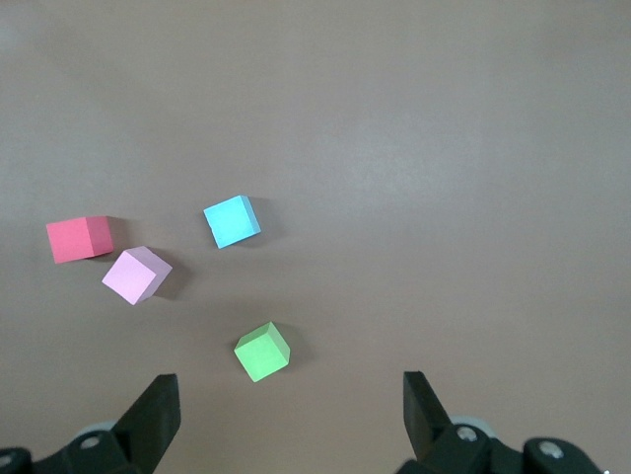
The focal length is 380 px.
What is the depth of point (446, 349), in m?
0.632
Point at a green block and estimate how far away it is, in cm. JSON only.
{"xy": [261, 351], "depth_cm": 57.1}
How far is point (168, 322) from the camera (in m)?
0.629
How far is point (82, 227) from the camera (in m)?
0.555
